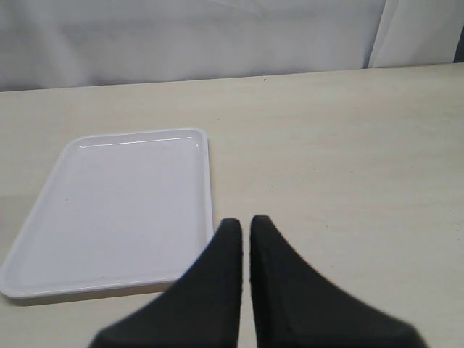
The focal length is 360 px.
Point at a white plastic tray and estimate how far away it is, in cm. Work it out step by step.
Pixel: (119, 217)
Endpoints: (27, 219), (211, 204)
Size in the image = sqrt((211 - 27)^2 + (219 - 204)^2) = 185 px
Actual size: about 19.6 cm
Depth = focal length * actual size / size in the image = 360 * 19.6 / 185 = 38.1 cm
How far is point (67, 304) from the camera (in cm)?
31.2
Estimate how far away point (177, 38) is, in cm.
63.1
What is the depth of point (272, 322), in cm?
6.2
